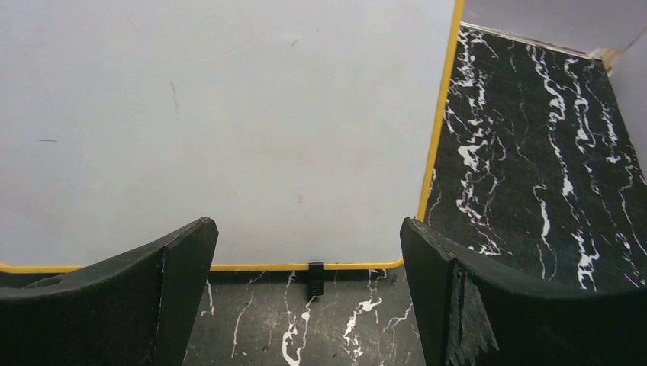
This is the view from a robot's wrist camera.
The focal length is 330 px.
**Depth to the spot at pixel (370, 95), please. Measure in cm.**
About 24 centimetres.

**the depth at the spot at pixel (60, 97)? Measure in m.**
Somewhere near 0.21 metres.

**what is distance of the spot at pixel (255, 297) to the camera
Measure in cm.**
The depth is 29 centimetres.

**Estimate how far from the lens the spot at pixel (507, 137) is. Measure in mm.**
The depth is 437 millimetres.

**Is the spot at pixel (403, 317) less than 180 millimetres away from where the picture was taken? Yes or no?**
No

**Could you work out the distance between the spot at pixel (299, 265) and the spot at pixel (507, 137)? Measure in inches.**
13 inches

